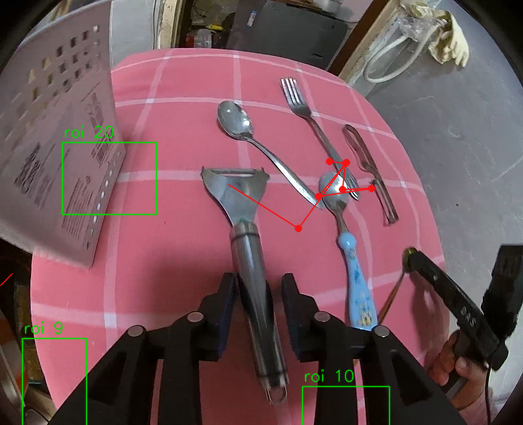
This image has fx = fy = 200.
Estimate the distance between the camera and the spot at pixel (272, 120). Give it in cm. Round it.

20

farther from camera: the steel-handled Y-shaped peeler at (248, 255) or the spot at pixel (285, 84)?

spot at pixel (285, 84)

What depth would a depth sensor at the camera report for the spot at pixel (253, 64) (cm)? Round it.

22

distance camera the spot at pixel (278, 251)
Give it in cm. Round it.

14

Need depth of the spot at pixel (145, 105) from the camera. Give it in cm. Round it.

16

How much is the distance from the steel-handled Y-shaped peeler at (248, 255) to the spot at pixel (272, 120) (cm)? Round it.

16

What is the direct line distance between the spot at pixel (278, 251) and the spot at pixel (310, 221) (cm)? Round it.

4

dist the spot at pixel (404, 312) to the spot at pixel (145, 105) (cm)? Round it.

35

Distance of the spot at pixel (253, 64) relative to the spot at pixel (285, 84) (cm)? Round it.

6

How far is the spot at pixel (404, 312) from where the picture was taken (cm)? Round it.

15

